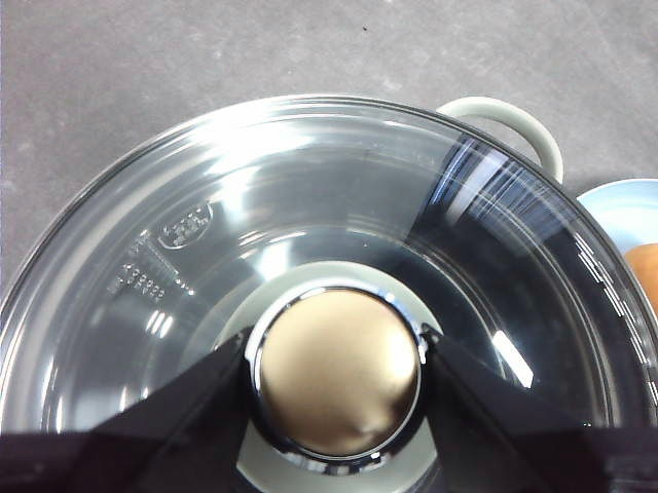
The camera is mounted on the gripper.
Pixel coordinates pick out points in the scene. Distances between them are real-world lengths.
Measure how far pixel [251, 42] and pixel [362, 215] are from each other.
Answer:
23.6cm.
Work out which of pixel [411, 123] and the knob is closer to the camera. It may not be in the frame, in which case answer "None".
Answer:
The knob.
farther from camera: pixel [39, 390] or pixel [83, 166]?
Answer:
Pixel [83, 166].
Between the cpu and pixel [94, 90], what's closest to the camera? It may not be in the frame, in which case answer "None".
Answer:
None
